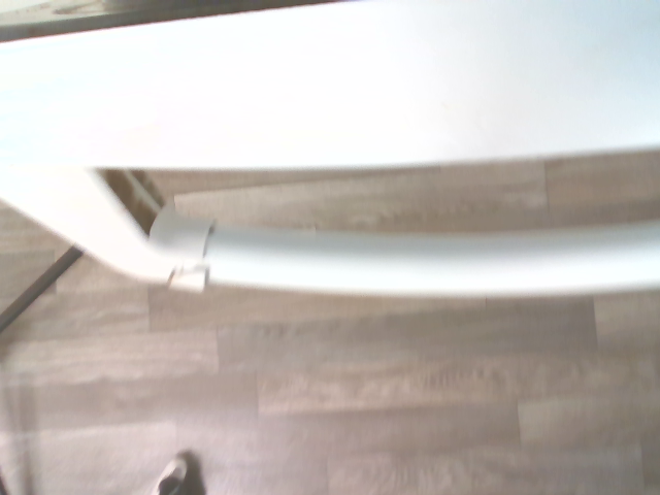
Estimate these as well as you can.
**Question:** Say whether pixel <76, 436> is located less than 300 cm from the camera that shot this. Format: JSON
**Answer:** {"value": true}

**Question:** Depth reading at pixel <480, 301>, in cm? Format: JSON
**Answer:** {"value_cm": 101.6}

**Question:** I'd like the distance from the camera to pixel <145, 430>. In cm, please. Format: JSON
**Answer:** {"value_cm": 104.4}

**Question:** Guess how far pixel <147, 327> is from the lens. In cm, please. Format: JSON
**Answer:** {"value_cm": 104.7}

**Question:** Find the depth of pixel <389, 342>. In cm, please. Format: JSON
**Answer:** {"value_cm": 102.2}

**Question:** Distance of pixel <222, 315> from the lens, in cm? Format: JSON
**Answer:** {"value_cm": 103.9}

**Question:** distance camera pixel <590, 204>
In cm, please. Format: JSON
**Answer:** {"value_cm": 94.8}

